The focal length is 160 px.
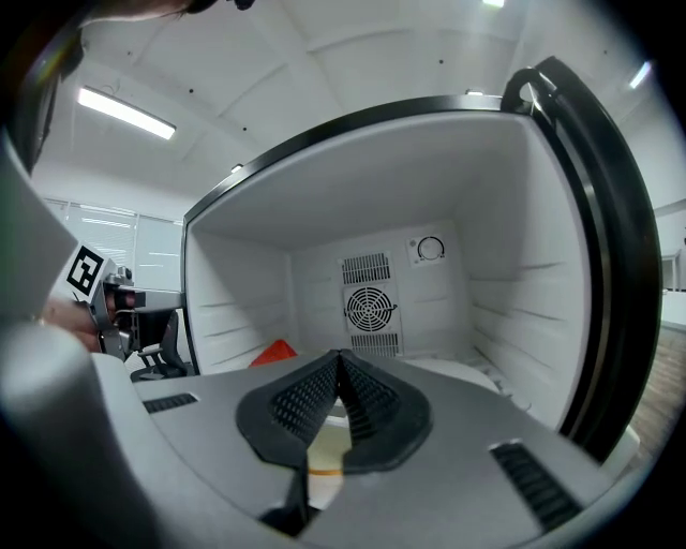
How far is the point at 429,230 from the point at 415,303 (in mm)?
132

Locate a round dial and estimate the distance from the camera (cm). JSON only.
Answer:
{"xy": [432, 249], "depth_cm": 25.9}

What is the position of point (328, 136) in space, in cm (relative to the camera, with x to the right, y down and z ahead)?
(-1.1, -10.7, 10.4)

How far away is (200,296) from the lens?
6.71 inches

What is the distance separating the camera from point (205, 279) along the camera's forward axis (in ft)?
0.587

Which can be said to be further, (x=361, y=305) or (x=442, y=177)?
(x=361, y=305)

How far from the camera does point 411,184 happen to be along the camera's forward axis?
0.524 ft

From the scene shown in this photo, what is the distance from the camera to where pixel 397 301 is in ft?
0.905

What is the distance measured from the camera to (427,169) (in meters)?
0.134

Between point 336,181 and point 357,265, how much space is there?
0.174 m

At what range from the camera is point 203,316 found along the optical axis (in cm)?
16.9

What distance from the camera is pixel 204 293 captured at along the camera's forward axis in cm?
17.5

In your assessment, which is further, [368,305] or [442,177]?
[368,305]

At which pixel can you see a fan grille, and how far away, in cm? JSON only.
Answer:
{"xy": [370, 310], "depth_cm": 28.9}

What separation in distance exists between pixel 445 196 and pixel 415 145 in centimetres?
10.8

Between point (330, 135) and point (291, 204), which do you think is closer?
point (330, 135)

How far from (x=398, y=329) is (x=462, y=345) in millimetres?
122

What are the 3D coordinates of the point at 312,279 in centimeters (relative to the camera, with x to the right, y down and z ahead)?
(-6.3, 1.1, 33.0)

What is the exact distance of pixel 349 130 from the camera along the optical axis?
0.098 metres
